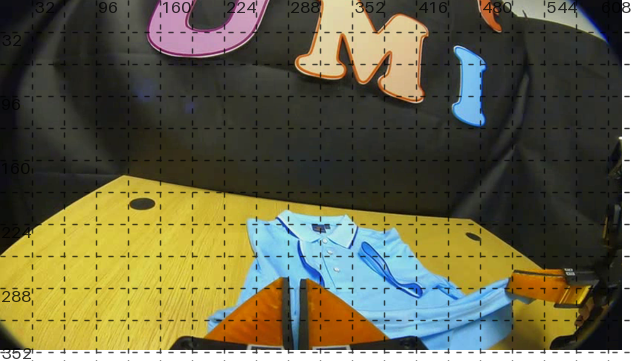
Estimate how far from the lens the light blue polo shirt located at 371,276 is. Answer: Roughly 0.328 m from the viewpoint.
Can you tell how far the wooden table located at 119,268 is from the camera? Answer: Somewhere near 0.213 m.
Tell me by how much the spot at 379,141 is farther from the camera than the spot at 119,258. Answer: I'd say 0.335 m.
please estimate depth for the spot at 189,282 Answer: Somewhere near 0.241 m.
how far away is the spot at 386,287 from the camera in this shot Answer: Estimated at 0.304 m.
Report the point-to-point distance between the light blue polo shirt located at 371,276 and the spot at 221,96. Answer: It's about 0.490 m.
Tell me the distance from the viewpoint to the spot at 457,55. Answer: Roughly 0.508 m from the viewpoint.
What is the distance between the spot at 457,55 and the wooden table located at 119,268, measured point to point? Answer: I get 0.914 m.
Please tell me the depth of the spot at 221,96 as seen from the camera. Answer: Estimated at 0.463 m.
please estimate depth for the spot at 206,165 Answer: Maybe 0.519 m.
